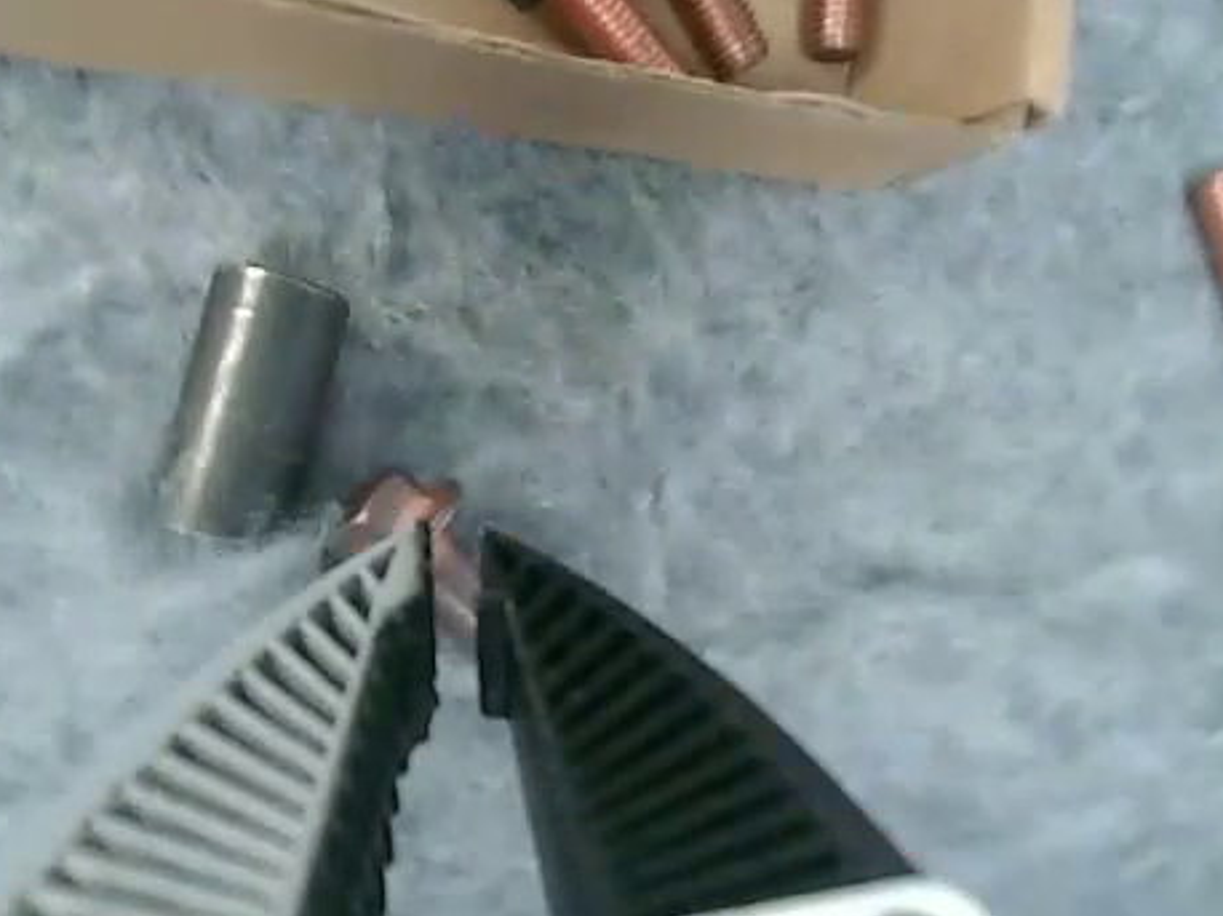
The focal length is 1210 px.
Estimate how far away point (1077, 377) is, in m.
0.183
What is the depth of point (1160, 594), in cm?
18.5
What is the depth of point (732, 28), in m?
0.163
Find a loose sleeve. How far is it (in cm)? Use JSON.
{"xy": [249, 399], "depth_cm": 13.8}
